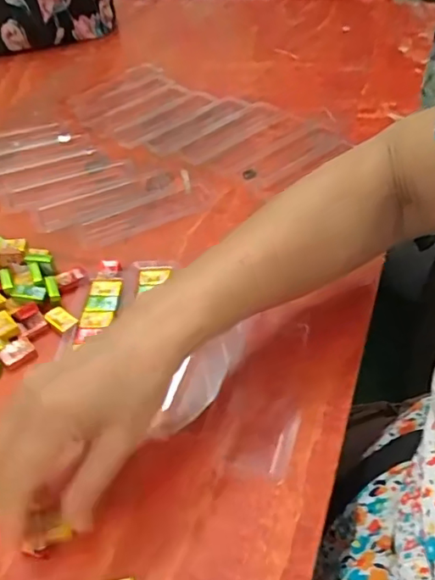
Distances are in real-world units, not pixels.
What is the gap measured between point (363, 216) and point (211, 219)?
181 millimetres

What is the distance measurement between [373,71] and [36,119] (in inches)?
16.06

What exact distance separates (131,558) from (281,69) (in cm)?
60.4

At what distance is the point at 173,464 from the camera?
0.315 m

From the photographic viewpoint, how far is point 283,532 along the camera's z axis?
286 mm

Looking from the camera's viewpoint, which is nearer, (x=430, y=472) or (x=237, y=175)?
(x=430, y=472)

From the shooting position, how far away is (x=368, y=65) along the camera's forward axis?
68.5 cm

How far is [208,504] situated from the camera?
0.988 feet

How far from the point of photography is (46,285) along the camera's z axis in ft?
1.380

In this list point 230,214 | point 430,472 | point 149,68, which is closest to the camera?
point 430,472

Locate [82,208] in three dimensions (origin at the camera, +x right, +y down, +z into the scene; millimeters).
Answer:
(-133, -76, 505)

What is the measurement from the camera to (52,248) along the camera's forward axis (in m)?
0.467

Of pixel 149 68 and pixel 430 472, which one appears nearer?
pixel 430 472

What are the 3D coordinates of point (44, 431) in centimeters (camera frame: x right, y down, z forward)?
(-8.2, 6.8, 23.1)

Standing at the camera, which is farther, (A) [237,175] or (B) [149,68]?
(B) [149,68]

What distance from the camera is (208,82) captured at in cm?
66.4

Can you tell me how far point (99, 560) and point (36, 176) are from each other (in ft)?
1.334

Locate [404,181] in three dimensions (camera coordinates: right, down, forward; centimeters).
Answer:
(11.8, -6.5, 34.8)

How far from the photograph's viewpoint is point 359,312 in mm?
401

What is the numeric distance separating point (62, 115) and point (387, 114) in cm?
37.5

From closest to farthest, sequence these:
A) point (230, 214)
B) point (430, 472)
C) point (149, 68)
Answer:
point (430, 472) → point (230, 214) → point (149, 68)

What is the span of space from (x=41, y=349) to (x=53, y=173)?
23.8 centimetres

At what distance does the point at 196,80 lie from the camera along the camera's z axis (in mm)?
668
